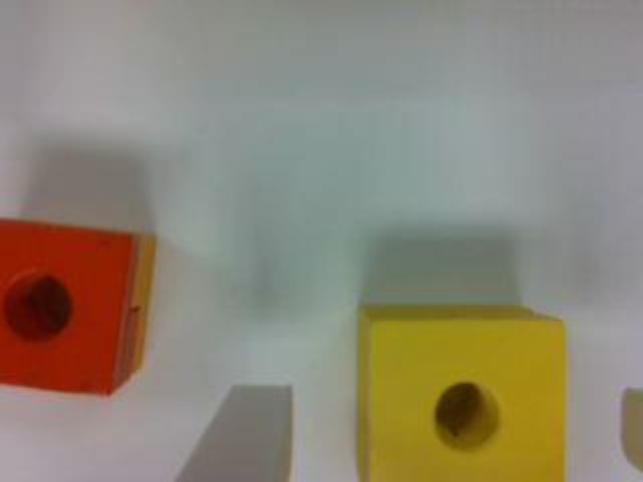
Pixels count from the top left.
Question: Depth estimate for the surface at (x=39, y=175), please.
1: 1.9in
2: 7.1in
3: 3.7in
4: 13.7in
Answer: 2: 7.1in

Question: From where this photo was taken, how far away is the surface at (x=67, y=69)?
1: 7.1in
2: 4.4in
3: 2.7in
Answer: 1: 7.1in

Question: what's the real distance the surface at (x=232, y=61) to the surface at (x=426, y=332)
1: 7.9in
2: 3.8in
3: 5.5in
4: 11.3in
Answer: 2: 3.8in

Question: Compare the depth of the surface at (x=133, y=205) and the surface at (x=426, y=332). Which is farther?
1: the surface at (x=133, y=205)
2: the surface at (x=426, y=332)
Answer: 1: the surface at (x=133, y=205)

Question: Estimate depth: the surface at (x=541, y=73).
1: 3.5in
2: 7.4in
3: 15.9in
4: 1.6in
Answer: 2: 7.4in

